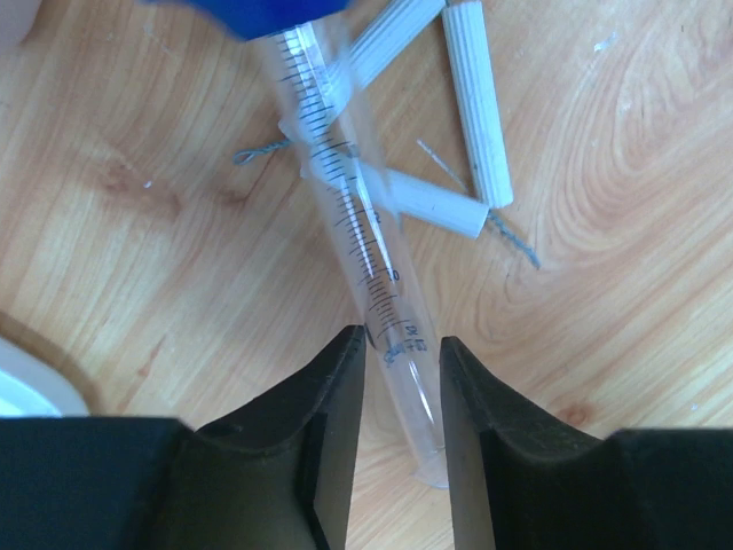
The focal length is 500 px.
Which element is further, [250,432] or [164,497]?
[250,432]

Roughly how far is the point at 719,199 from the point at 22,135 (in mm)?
214

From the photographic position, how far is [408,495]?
0.647 ft

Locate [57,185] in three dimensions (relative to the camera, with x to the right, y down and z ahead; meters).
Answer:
(-0.096, -0.028, 0.161)

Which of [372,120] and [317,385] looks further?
[372,120]

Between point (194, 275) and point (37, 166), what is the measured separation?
2.22 inches

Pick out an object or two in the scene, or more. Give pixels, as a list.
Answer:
- clear graduated tube (368, 241)

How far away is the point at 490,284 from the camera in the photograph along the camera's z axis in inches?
6.30

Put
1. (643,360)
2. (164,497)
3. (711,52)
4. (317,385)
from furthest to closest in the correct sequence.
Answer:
1. (643,360)
2. (711,52)
3. (317,385)
4. (164,497)

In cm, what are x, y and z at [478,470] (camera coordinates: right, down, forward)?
(1.5, 2.6, 6.5)

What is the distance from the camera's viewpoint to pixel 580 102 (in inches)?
5.41

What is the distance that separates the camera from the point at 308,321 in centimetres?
17.1

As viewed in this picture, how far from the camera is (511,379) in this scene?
0.567 feet

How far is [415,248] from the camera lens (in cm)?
15.8

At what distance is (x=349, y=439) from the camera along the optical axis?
0.112 meters

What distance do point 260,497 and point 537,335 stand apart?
0.438 ft

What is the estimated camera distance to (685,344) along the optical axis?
0.162m

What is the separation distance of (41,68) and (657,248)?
0.193m
